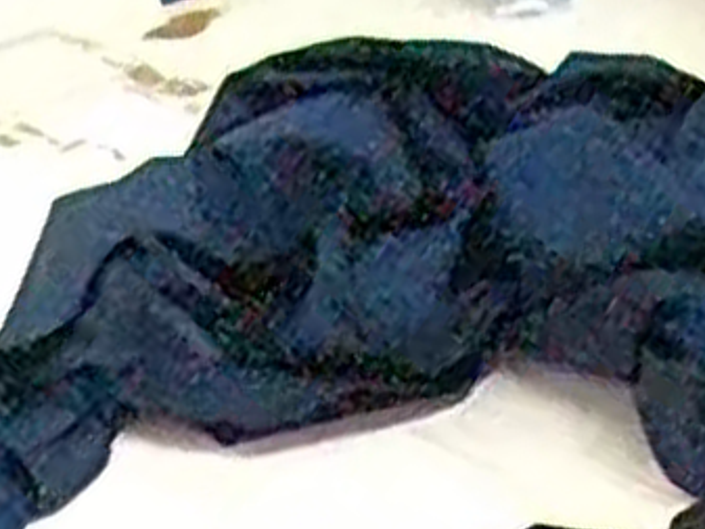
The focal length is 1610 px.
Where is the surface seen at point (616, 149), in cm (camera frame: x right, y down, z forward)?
(12.3, -5.4, 74.6)

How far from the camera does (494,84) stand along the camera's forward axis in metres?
0.806

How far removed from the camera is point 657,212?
728 millimetres

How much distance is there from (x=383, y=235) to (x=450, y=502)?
16.2cm

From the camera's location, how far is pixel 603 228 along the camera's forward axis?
0.743 m

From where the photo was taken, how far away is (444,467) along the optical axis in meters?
0.737

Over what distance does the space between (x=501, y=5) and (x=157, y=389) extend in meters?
0.637

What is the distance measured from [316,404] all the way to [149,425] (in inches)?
3.14

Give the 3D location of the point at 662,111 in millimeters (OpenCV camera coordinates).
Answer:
(146, -72, 757)

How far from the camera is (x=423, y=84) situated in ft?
2.703

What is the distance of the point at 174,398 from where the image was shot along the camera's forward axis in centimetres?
78.3

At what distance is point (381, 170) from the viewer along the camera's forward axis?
0.816 meters

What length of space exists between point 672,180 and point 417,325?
0.479 feet

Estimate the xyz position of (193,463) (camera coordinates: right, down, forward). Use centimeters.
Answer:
(-7.4, 9.4, 76.6)

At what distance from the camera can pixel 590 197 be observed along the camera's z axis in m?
0.748

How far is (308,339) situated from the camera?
79.1cm
